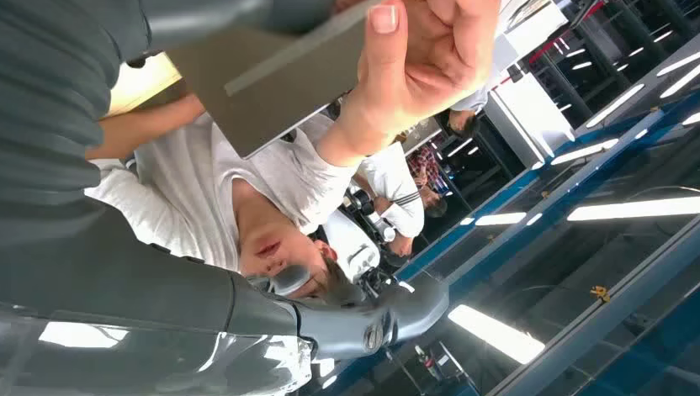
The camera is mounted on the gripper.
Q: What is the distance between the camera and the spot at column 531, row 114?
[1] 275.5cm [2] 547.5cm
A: 2
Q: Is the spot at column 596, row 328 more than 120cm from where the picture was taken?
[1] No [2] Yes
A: 2
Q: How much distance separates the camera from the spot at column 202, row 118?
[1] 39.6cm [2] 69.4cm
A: 2
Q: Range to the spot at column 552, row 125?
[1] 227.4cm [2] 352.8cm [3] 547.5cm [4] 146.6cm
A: 3
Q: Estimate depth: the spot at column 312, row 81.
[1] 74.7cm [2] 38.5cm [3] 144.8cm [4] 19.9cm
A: 2
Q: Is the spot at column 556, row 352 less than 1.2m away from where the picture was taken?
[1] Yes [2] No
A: 2
